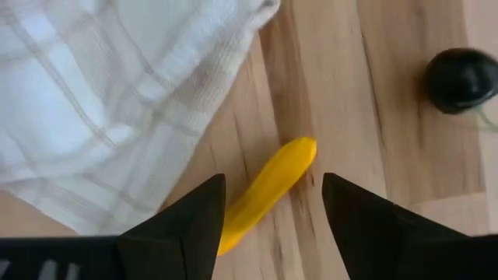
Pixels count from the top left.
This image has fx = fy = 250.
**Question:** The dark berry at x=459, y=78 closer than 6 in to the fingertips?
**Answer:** Yes.

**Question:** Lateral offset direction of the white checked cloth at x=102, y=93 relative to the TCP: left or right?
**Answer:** Left.

